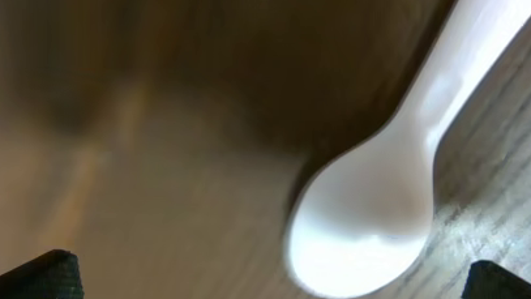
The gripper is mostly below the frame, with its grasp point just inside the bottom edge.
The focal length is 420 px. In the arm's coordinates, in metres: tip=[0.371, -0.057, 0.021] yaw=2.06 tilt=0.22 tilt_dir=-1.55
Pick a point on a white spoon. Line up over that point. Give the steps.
White spoon: at (360, 225)
Spot straight below the gripper: (286, 231)
Error right in the image ≈ 0.020 m
Error up in the image ≈ 0.005 m
Image right, in the arm's axes = (cos(yaw), sin(yaw)) = (cos(2.06), sin(2.06)) = (-0.470, 0.883)
Image up, in the arm's axes = (-sin(yaw), cos(yaw)) = (-0.883, -0.470)
Move = error right × image right + error up × image up = 0.020 × (-0.470, 0.883) + 0.005 × (-0.883, -0.470) = (-0.014, 0.015) m
New position = tip + move = (0.371, -0.057) + (-0.014, 0.015) = (0.357, -0.042) m
Distance to move = √((-0.014)² + 0.015²) = 0.021 m
Lined up before the move (within 0.02 m)? 0.021 ≥ 0.02, so no
